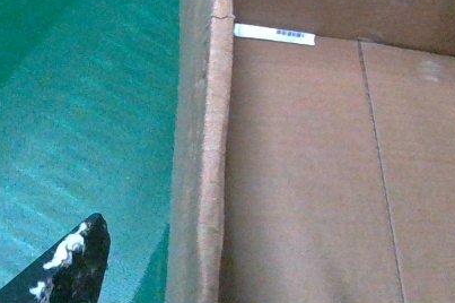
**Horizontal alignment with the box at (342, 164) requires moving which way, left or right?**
right

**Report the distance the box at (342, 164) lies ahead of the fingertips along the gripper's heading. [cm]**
20.9

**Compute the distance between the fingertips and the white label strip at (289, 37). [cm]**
30.6

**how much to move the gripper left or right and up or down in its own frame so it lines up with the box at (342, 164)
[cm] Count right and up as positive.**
[5.6, -13.3]

